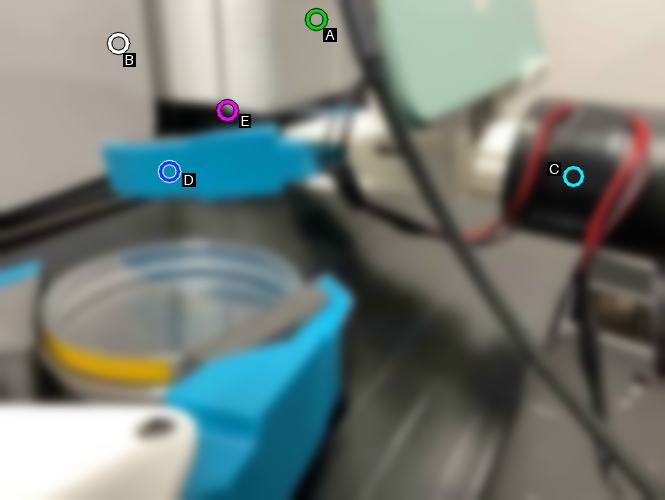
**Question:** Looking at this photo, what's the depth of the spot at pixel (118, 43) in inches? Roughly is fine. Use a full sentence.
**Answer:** The estimated depth of the spot at pixel (118, 43) from the camera is 13 in.

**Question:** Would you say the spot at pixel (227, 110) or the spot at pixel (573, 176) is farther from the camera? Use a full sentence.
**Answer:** Out of the spot at pixel (227, 110) and the spot at pixel (573, 176), the one further from the camera is the spot at pixel (227, 110).

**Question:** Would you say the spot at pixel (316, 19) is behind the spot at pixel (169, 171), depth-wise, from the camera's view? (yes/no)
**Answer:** Yes.

